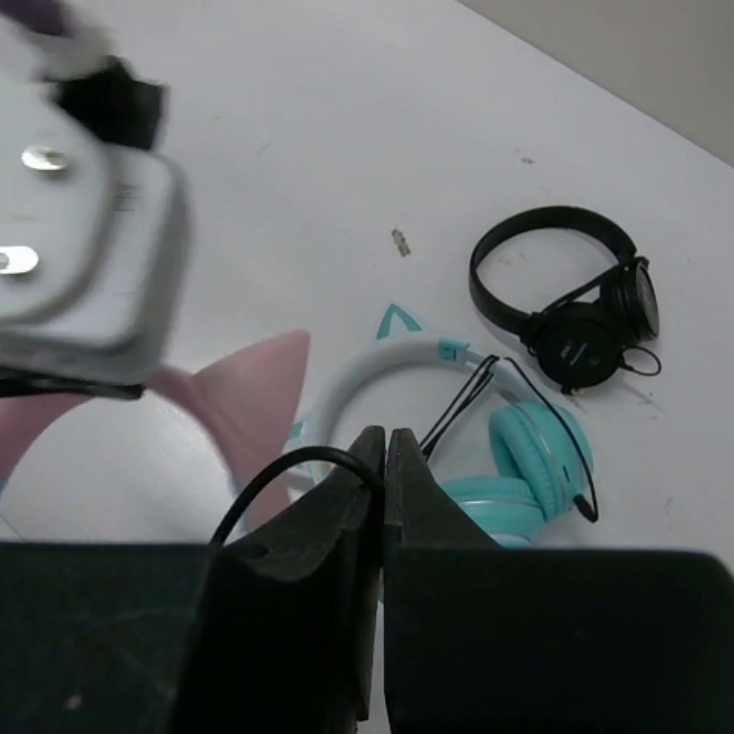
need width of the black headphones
~15 cm

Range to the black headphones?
~47 cm

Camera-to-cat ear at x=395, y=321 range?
~50 cm

